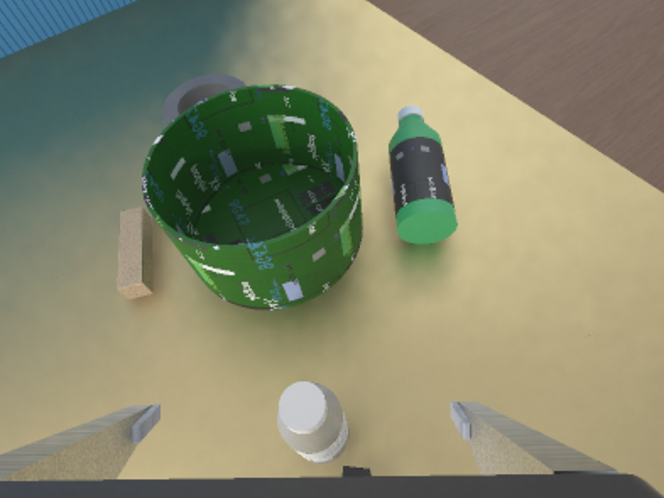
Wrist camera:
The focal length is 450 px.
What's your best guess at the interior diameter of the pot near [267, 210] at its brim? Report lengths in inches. 7.2
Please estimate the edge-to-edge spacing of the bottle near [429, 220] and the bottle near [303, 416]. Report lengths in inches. 6.8
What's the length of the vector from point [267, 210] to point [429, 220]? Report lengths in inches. 7.3
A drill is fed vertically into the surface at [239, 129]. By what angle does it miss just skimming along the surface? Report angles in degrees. 0
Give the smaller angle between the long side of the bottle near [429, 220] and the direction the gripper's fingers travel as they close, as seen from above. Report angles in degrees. 89
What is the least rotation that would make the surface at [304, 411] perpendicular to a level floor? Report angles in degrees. 90
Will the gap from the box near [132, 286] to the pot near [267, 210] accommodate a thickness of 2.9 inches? No.
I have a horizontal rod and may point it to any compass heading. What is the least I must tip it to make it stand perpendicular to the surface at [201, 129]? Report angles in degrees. 0
